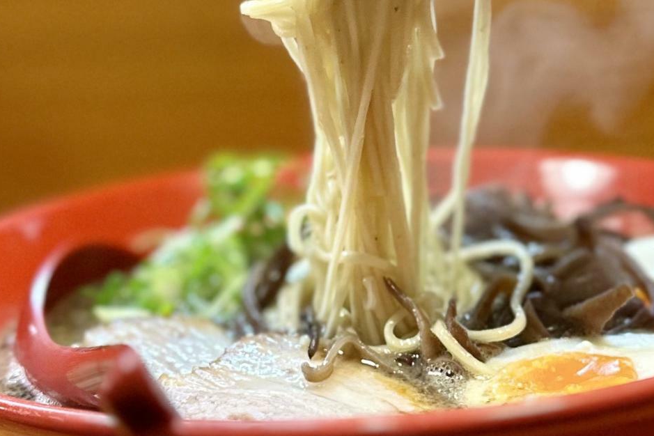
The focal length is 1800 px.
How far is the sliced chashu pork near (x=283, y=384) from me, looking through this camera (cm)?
about 38.4 centimeters
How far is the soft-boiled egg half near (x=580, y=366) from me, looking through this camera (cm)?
about 39.5 centimeters
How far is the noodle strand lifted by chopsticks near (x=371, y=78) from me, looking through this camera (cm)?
about 42.9 centimeters
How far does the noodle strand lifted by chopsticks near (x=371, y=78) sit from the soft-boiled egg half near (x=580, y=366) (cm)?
about 8.5 centimeters
